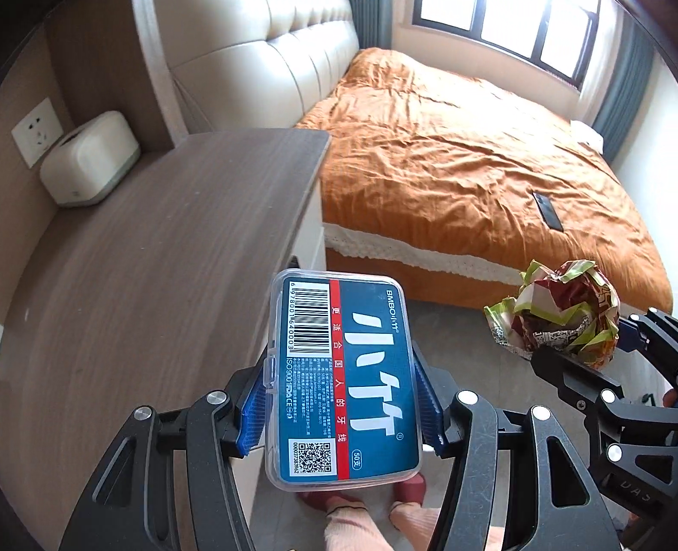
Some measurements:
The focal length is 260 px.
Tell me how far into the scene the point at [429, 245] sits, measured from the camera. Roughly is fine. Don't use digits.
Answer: sixty-two centimetres
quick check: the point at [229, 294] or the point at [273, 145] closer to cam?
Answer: the point at [229, 294]
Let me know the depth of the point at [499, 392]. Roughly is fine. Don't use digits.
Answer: eighty-two centimetres
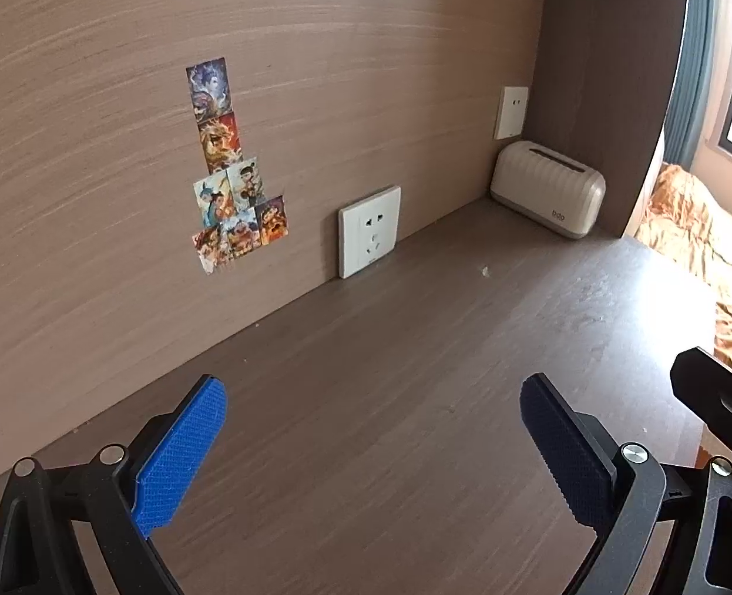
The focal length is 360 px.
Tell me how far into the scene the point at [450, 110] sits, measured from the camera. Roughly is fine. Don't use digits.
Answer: thirty-eight centimetres
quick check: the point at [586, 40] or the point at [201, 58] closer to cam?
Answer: the point at [201, 58]
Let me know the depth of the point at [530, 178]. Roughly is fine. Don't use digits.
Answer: forty-seven centimetres
